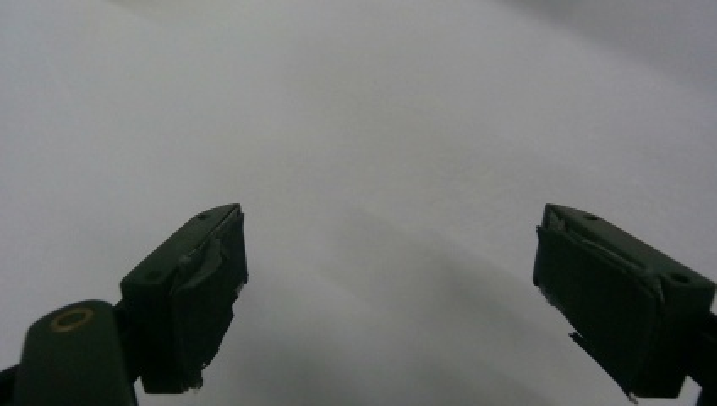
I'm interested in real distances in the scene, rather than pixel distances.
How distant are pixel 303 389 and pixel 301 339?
0.054 feet

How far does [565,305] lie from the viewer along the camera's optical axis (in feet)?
0.274

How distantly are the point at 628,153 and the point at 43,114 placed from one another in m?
0.240

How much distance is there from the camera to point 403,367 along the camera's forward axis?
0.411 ft

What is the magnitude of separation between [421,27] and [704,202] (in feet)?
0.426

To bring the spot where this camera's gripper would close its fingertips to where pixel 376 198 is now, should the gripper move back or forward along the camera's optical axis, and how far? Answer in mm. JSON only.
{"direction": "forward", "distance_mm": 29}

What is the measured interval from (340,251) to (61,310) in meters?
0.085

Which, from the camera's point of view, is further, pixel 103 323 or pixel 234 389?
pixel 234 389

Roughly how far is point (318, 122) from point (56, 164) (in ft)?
0.353

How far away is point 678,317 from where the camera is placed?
61 mm

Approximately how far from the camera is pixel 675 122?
146 mm

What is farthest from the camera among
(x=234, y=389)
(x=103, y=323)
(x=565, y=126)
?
(x=565, y=126)

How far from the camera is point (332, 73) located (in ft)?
0.512

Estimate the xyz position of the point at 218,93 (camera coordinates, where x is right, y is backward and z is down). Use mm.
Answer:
(-59, -155, -46)

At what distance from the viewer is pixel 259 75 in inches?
6.17

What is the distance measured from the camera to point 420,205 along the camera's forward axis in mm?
140

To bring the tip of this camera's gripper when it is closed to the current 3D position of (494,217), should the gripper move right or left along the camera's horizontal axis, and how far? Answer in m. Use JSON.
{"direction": "right", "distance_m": 0.043}

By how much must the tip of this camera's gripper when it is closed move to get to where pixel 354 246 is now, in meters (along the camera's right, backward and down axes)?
(-0.010, -0.024, 0.010)

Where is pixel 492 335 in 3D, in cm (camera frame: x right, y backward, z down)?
(4.7, -12.7, 4.6)

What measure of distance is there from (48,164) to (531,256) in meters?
0.193

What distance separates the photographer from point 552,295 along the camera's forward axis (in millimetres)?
88

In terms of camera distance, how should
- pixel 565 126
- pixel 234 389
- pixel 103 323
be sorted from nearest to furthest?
pixel 103 323 < pixel 234 389 < pixel 565 126

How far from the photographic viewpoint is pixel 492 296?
131 mm

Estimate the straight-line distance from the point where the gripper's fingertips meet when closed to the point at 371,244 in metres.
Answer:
0.026

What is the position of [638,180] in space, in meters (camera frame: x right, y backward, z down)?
(0.108, -0.140, -0.009)

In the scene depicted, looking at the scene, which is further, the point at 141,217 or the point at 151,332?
the point at 141,217

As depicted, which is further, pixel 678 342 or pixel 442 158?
pixel 442 158
